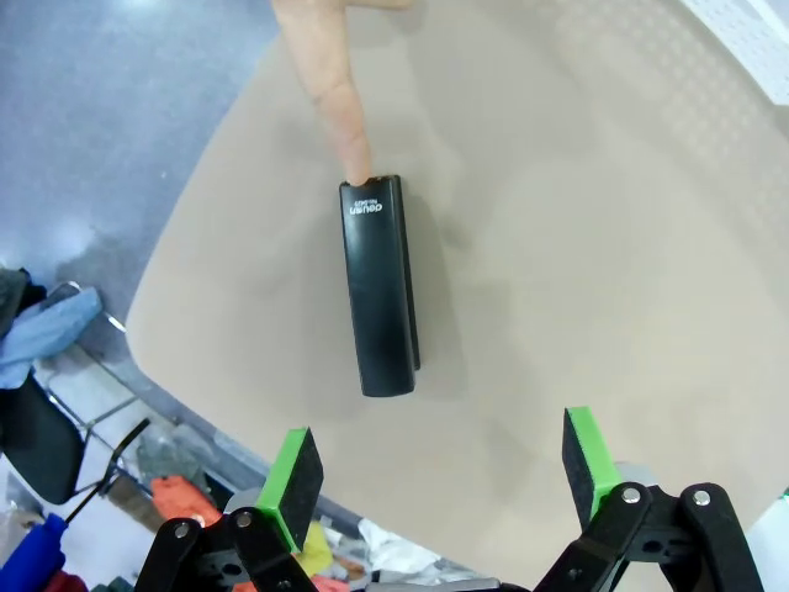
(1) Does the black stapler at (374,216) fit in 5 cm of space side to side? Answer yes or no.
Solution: Yes.
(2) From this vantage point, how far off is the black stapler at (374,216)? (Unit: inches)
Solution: In this image, the depth of the black stapler at (374,216) is roughly 8.6 in.
